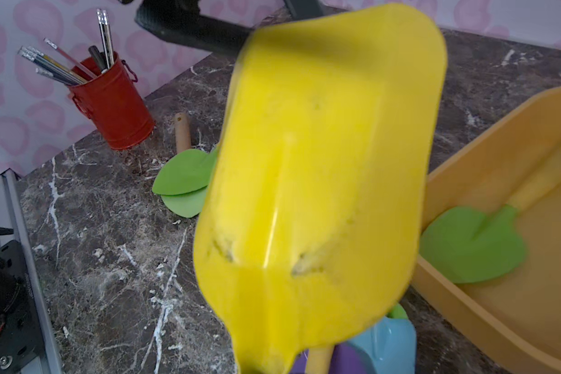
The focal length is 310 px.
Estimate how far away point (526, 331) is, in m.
0.237
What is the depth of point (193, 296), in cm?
33.3
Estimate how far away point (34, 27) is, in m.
0.517
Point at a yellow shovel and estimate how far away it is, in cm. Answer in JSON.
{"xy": [309, 229], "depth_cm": 7.4}
